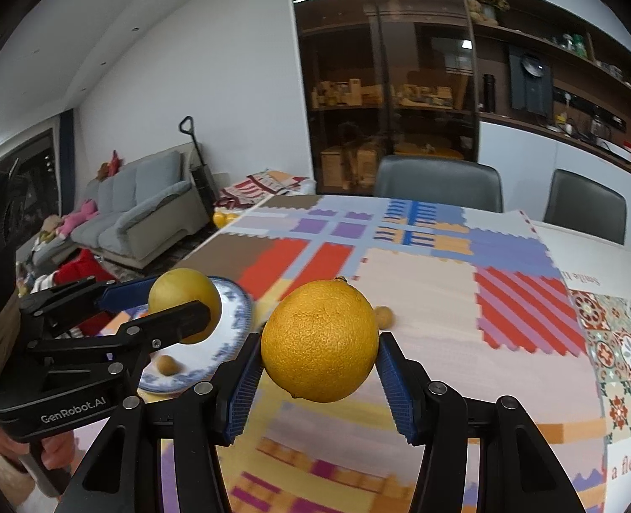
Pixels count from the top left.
### In three-dimensional space, how far apart are the spot at pixel 181,161 and the spot at pixel 162,119?
approx. 0.57 m

### For the log: distance between the spot at pixel 180,202 and the spot at pixel 344,155?
approx. 1.39 m

### Is the spot at pixel 181,161 or is the spot at pixel 344,155 the farther one from the camera?
the spot at pixel 181,161

### In three-dimensional space, how far apart are the spot at pixel 169,157 and the spot at pixel 113,145?
approx. 1.60 m

### Depth comparison between the spot at pixel 113,145 and the spot at pixel 180,202: which is farther?
the spot at pixel 113,145

### How much distance separates the camera from the spot at pixel 162,119?
approx. 1.95 m

### How much distance separates the camera from the spot at pixel 169,157?
approx. 1.94 m

### Does the gap between the lens and the spot at pixel 382,216 exceed 0.3 m? Write 1 for yes and 0 for no.
1

